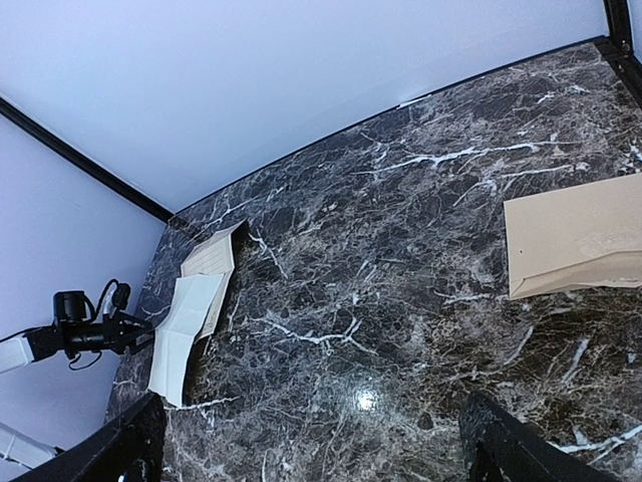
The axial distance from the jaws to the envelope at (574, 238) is 17 centimetres.
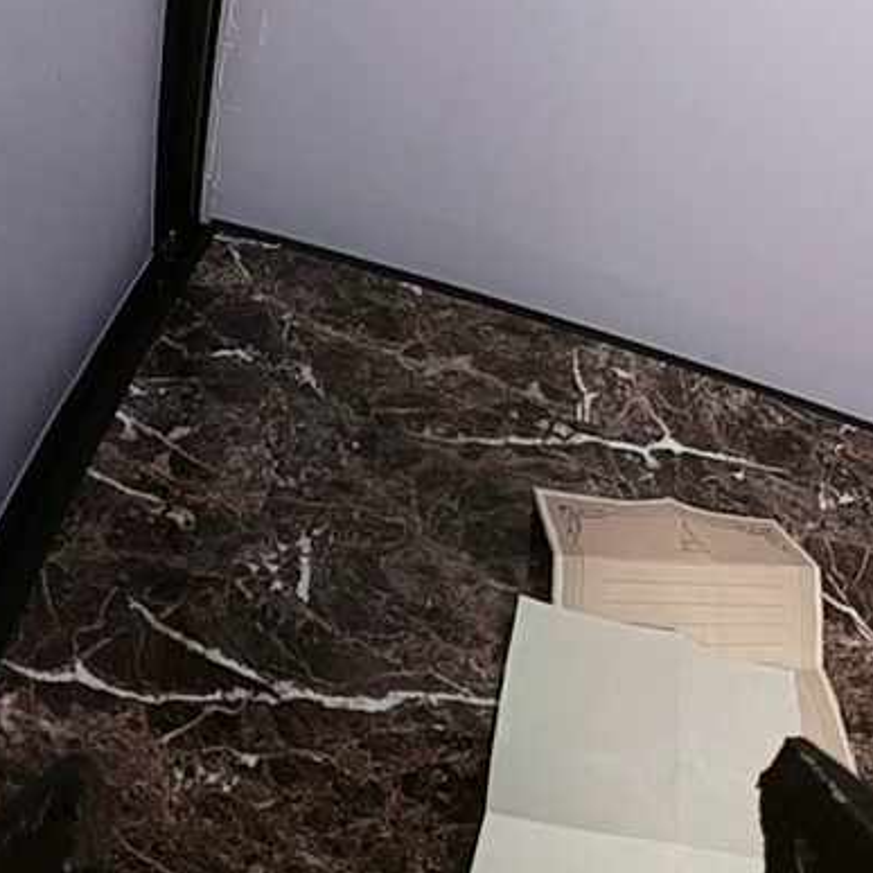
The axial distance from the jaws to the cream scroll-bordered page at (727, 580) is 29 centimetres.
